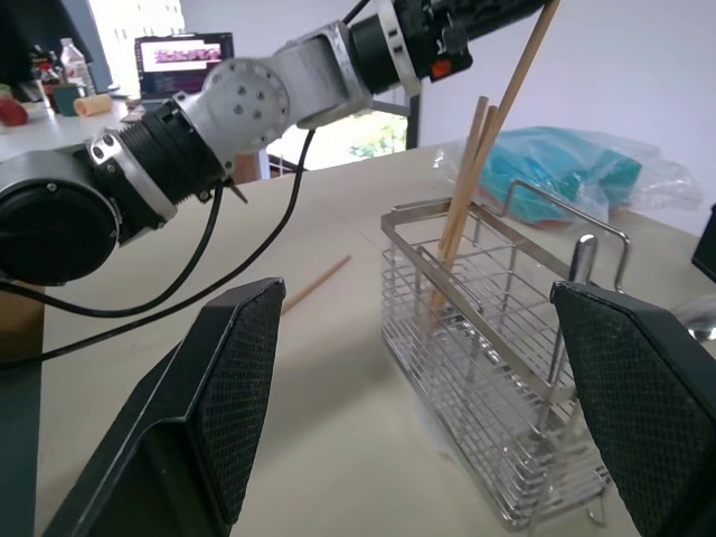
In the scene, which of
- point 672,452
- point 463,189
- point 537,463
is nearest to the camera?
point 672,452

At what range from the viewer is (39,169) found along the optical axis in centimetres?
21.6

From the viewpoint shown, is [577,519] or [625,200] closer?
[577,519]

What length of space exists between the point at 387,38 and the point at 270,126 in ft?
0.28

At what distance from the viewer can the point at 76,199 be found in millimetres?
219

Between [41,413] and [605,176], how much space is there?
0.71 meters

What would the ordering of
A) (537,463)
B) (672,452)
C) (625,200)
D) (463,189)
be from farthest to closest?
(625,200)
(463,189)
(537,463)
(672,452)

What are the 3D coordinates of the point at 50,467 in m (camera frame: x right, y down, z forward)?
(-0.218, 0.144, 0.313)

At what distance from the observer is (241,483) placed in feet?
0.23

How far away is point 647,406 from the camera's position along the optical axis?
0.219 ft

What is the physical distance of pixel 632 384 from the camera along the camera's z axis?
0.07m

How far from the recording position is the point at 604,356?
3.10 inches

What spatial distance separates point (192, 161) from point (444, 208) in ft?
0.62

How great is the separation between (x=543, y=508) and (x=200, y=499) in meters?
0.28

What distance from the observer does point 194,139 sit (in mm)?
252

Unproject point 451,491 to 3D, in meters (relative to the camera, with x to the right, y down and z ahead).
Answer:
(0.065, 0.150, 0.292)

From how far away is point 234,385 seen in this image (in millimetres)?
69

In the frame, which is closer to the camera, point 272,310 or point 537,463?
point 272,310

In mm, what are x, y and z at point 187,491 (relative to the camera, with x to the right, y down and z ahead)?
(-23, 31, 60)

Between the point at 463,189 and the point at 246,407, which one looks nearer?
the point at 246,407

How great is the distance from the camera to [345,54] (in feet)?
0.86

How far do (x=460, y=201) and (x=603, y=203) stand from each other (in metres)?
0.40

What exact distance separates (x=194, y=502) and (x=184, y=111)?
0.779ft
